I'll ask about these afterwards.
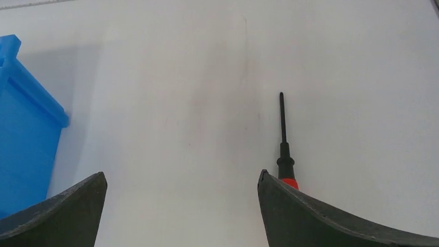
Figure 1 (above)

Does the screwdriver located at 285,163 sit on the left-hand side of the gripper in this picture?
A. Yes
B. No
B
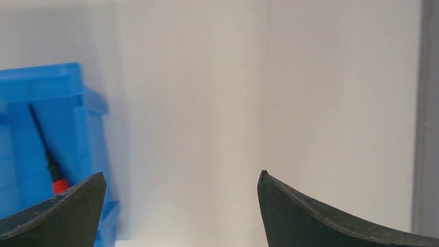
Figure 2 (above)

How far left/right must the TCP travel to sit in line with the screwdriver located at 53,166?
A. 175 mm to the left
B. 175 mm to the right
A
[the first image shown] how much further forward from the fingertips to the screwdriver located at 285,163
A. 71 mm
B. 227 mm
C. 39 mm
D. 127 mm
A
